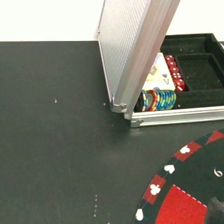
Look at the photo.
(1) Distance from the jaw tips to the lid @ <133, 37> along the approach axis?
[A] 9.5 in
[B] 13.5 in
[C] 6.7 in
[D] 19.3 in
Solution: [A] 9.5 in
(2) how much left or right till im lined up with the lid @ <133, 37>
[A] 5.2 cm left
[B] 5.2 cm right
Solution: [B] 5.2 cm right
